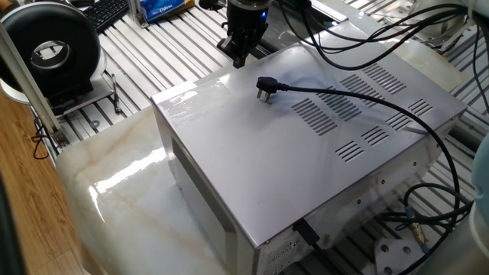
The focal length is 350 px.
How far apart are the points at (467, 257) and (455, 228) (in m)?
0.028
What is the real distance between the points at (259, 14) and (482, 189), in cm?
46.4
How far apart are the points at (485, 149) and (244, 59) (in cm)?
54.5
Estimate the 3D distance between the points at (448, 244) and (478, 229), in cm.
5.5
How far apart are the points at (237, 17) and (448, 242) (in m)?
0.467
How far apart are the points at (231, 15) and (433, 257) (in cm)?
48.0
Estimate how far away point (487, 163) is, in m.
0.246
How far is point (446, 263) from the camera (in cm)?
34.8
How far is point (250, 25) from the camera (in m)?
0.629
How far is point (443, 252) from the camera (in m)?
0.355
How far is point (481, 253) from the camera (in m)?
0.299
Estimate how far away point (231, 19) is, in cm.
63.1
